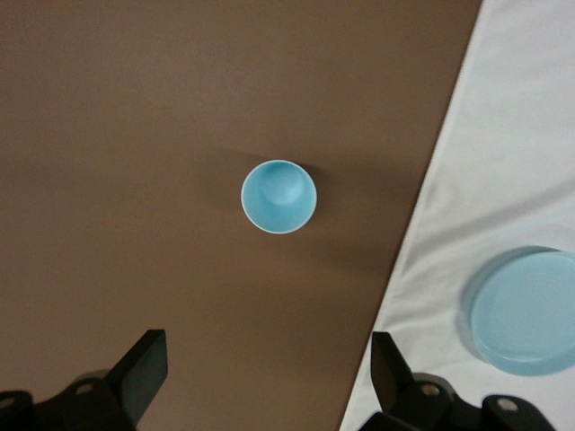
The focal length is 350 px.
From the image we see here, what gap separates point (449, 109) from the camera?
0.410m

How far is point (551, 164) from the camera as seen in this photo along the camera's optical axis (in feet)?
1.395

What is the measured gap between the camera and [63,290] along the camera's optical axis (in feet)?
1.542

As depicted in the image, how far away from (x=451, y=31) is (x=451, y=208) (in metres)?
0.206

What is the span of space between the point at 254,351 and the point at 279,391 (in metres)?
0.076

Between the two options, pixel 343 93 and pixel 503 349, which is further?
pixel 503 349

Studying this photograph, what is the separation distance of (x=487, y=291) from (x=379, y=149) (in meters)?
0.242

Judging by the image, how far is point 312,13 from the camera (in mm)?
385

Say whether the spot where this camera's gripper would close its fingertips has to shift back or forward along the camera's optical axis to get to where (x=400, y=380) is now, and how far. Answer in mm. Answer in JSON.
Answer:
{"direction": "back", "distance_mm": 50}

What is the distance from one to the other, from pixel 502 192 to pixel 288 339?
0.341 m

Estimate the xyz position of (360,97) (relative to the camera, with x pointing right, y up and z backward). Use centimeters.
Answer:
(8.3, 14.3, -40.7)

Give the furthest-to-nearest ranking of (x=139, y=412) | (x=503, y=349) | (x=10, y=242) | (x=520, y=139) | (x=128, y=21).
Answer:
(x=503, y=349), (x=10, y=242), (x=520, y=139), (x=128, y=21), (x=139, y=412)

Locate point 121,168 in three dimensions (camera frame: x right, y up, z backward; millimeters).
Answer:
(-209, 63, -429)

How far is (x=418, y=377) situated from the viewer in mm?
119

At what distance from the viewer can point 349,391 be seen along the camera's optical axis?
1.669 ft

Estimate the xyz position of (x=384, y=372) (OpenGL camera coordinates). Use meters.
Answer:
(0.035, -0.056, -0.126)

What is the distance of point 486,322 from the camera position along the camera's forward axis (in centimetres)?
47.2

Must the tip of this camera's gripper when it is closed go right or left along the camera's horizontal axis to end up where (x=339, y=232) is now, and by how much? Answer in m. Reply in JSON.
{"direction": "right", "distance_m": 0.073}

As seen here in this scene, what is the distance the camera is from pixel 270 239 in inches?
17.78

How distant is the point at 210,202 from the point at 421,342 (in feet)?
1.142

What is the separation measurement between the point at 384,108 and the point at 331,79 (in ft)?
0.230

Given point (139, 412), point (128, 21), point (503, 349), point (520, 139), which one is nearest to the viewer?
point (139, 412)

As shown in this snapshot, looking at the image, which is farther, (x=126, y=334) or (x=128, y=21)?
(x=126, y=334)

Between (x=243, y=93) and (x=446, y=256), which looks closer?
(x=243, y=93)

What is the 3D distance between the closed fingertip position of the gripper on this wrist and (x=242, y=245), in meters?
0.296

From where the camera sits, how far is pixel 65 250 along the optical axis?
1.496ft

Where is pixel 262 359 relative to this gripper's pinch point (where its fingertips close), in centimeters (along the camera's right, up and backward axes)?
(-2.9, -13.8, -33.1)
